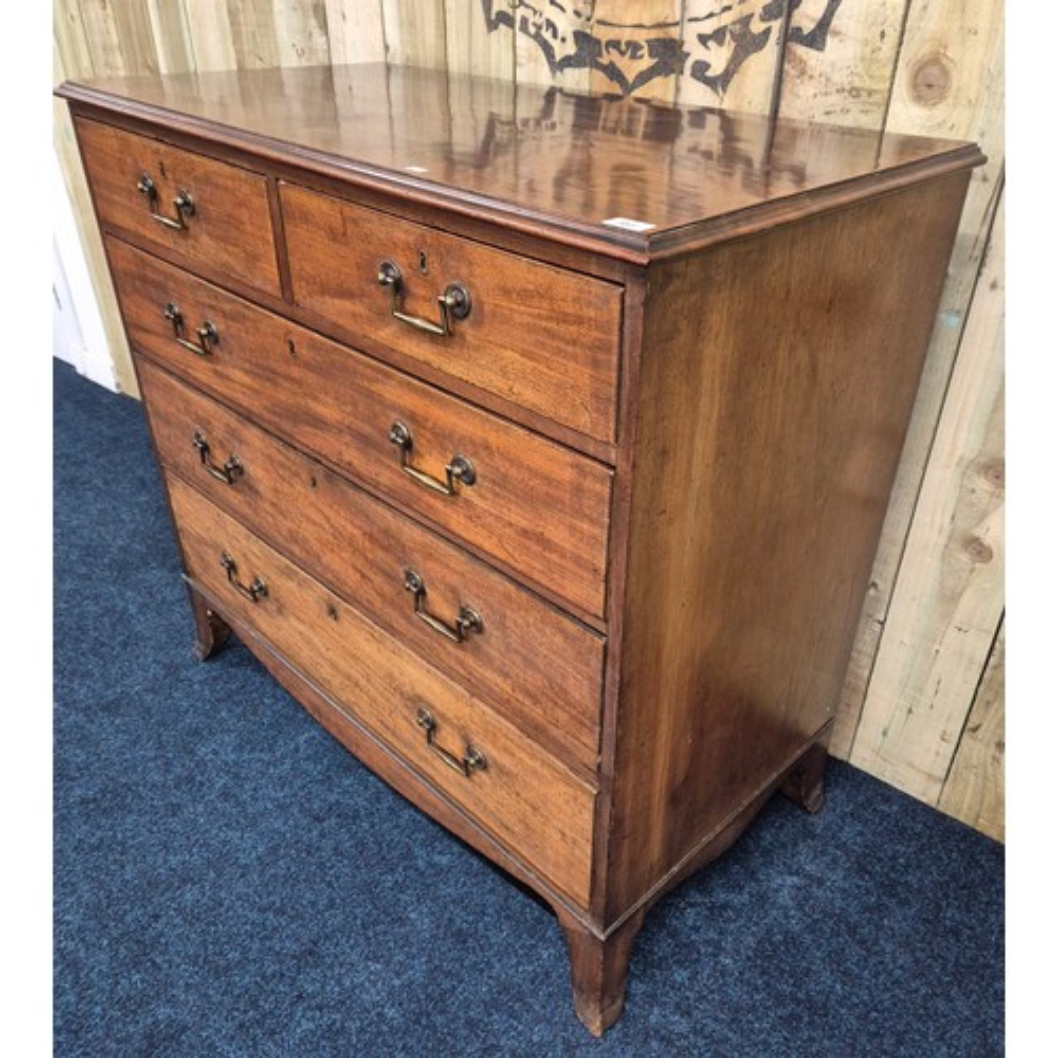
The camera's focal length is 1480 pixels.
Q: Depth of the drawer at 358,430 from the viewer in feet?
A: 6.5 ft.
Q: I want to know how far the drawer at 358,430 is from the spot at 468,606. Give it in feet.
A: 0.9 ft.
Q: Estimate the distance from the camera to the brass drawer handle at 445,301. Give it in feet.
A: 5.6 ft.
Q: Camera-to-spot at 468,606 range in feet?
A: 6.4 ft.
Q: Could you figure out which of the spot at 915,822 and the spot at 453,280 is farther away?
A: The spot at 915,822.
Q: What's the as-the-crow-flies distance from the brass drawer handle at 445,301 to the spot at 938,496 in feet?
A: 2.9 ft.
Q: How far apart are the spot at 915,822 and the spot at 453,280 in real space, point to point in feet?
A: 4.2 ft.
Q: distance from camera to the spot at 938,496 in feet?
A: 7.2 ft.
